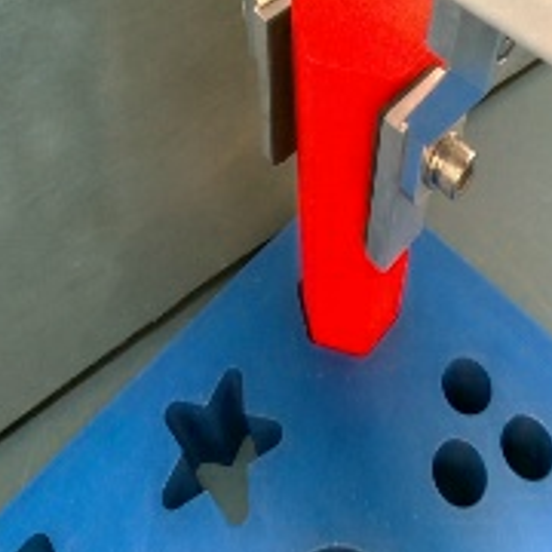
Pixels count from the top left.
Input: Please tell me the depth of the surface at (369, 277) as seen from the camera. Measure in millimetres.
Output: 157 mm
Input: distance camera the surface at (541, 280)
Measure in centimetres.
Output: 25.4 cm
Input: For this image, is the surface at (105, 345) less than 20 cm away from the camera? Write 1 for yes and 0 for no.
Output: 0
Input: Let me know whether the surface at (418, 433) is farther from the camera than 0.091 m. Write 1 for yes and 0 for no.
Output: 1
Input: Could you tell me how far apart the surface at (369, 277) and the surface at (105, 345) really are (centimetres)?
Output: 15.8 cm
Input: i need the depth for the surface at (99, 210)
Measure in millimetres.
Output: 249 mm
